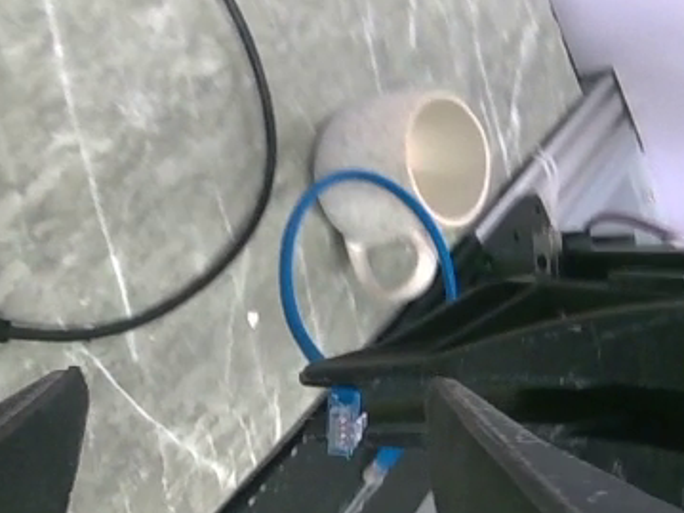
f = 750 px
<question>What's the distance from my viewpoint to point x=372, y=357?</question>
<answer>I'd say 22.8cm.</answer>
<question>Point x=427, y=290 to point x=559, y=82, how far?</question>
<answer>~26.5cm</answer>
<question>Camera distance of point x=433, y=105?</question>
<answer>Depth: 45.3cm.</answer>
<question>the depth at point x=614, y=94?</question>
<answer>I'd say 75.7cm.</answer>
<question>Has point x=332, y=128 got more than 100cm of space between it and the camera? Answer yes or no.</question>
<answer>no</answer>
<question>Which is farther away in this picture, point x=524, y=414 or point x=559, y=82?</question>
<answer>Point x=559, y=82, I'd say.</answer>
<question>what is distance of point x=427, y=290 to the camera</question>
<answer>About 55.3cm from the camera.</answer>
